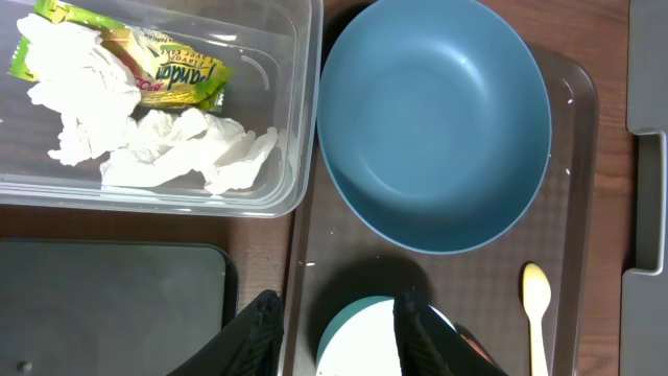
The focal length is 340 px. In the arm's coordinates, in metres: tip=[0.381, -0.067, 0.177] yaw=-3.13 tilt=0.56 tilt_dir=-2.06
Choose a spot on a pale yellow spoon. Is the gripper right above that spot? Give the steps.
Pale yellow spoon: pixel (537, 292)
Where the gripper would land: (268, 237)
Error right in the picture ≈ 0.262 m
Error up in the picture ≈ -0.060 m
Picture right, in the arm's axes = (cos(yaw), sin(yaw)) = (cos(-3.13), sin(-3.13)) = (-1.000, -0.012)
Picture up, in the arm's axes = (-sin(yaw), cos(yaw)) = (0.012, -1.000)
Move = error right · picture right + error up · picture up = 0.262 · (-1.000, -0.012) + (-0.060) · (0.012, -1.000) = (-0.263, 0.057) m
New position = tip + move = (0.381, -0.067) + (-0.263, 0.057) = (0.118, -0.010) m
Distance to move = √((-0.263)² + 0.057²) = 0.269 m
Lined up (within 0.02 m)? 0.269 ≥ 0.02, so no
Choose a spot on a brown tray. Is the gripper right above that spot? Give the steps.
Brown tray: pixel (349, 266)
Where the gripper would land: (268, 237)
Error right in the picture ≈ 0.068 m
Error up in the picture ≈ -0.026 m
Picture right, in the arm's axes = (cos(yaw), sin(yaw)) = (cos(-3.13), sin(-3.13)) = (-1.000, -0.012)
Picture up, in the arm's axes = (-sin(yaw), cos(yaw)) = (0.012, -1.000)
Move = error right · picture right + error up · picture up = 0.068 · (-1.000, -0.012) + (-0.026) · (0.012, -1.000) = (-0.068, 0.025) m
New position = tip + move = (0.381, -0.067) + (-0.068, 0.025) = (0.313, -0.042) m
Distance to move = √((-0.068)² + 0.025²) = 0.072 m
Lined up (within 0.02 m)? 0.072 ≥ 0.02, so no
